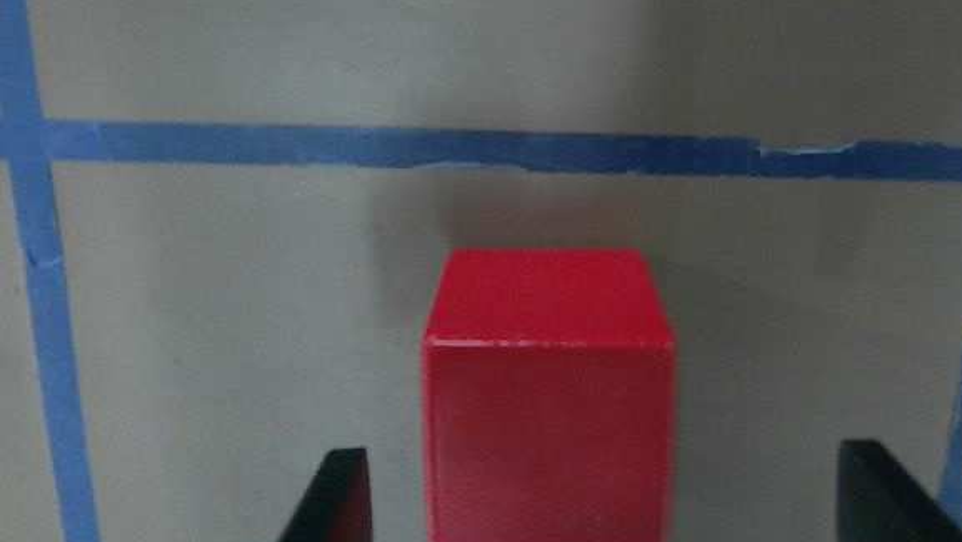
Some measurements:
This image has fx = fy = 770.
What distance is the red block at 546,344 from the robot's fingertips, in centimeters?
3.1 cm
